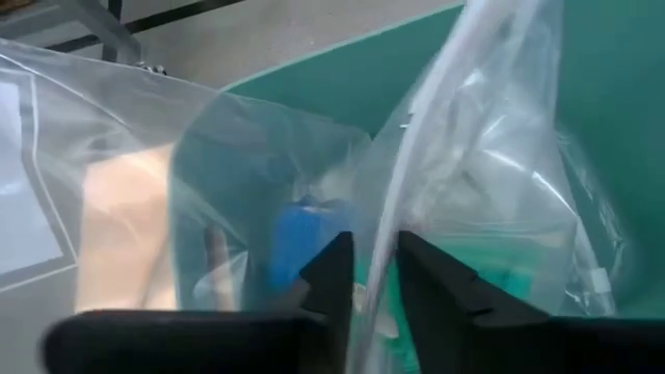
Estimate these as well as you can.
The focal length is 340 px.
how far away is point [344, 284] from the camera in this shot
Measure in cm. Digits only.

7.3

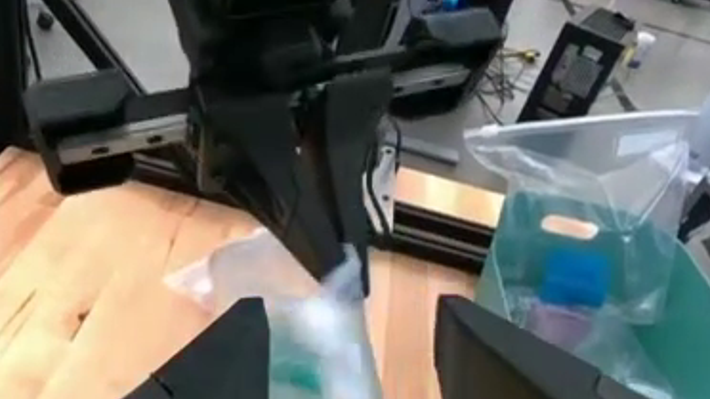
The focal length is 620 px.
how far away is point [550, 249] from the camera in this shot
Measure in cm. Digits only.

63.1

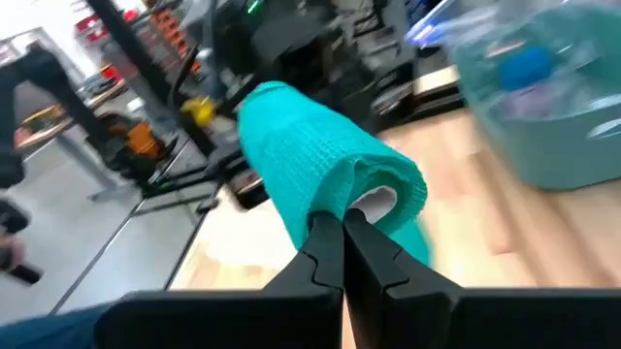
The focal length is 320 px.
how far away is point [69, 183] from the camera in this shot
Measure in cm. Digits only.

366.1

